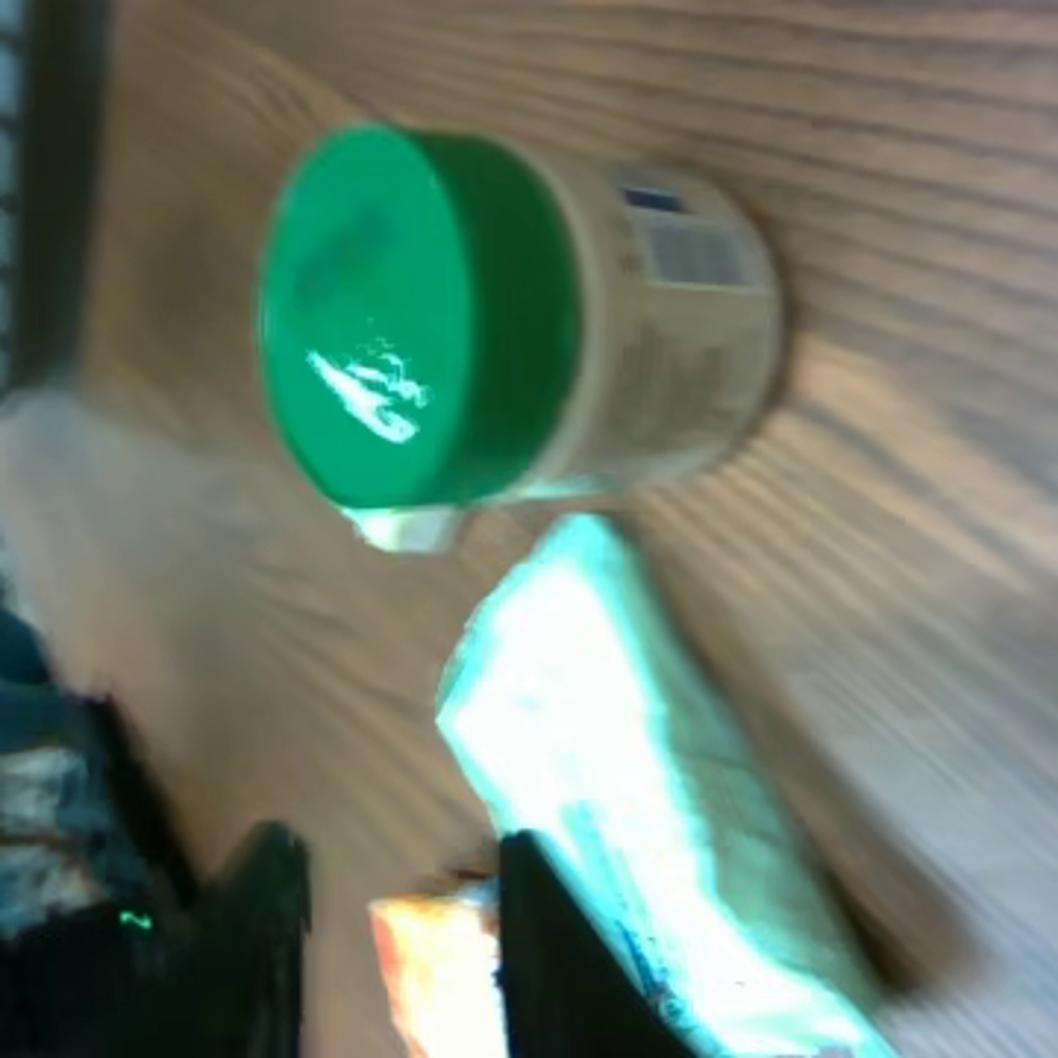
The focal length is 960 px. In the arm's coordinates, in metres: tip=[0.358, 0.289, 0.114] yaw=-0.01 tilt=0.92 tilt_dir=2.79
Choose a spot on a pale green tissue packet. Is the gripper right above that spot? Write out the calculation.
Pale green tissue packet: pixel (589, 721)
Spot straight below the gripper: (956, 655)
Gap right in the picture ≈ -0.068 m
Gap up in the picture ≈ -0.028 m
Picture right, in the arm's axes = (cos(yaw), sin(yaw)) = (cos(-0.01), sin(-0.01)) = (1.000, -0.010)
Picture up, in the arm's axes = (-sin(yaw), cos(yaw)) = (0.010, 1.000)
Move = gap right * picture right + gap up * picture up = -0.068 * (1.000, -0.010) + (-0.028) * (0.010, 1.000) = (-0.068, -0.027) m
Goal = tip + move = (0.358, 0.289) + (-0.068, -0.027) = (0.290, 0.262) m
Distance to move = sqrt((-0.068)^2 + (-0.027)^2) = 0.073 m
Lined up (within 0.02 m)? 0.073 >= 0.02, so no
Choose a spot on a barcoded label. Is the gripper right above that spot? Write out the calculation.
Barcoded label: pixel (692, 254)
Spot straight below the gripper: (956, 655)
Gap right in the picture ≈ -0.037 m
Gap up in the picture ≈ 0.071 m
Picture right, in the arm's axes = (cos(yaw), sin(yaw)) = (cos(-0.01), sin(-0.01)) = (1.000, -0.010)
Picture up, in the arm's axes = (-sin(yaw), cos(yaw)) = (0.010, 1.000)
Move = gap right * picture right + gap up * picture up = -0.037 * (1.000, -0.010) + 0.071 * (0.010, 1.000) = (-0.036, 0.071) m
Goal = tip + move = (0.358, 0.289) + (-0.036, 0.071) = (0.322, 0.360) m
Distance to move = sqrt((-0.036)^2 + 0.071^2) = 0.080 m
Lined up (within 0.02 m)? 0.080 >= 0.02, so no
